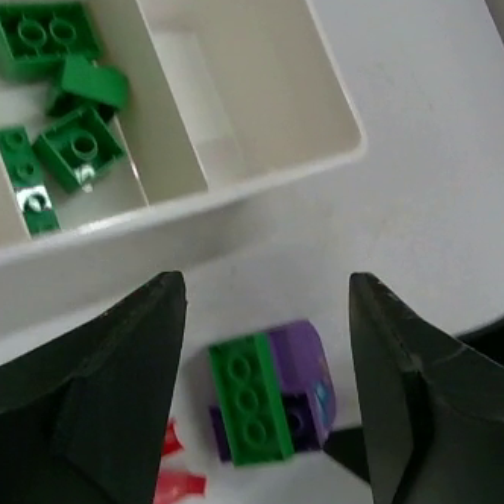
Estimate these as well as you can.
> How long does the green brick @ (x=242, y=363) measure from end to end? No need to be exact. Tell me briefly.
Around 61 mm, longest side.
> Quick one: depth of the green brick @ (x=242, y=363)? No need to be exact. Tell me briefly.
300 mm or so.
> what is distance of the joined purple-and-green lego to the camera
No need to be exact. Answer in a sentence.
The joined purple-and-green lego sits about 298 mm away.
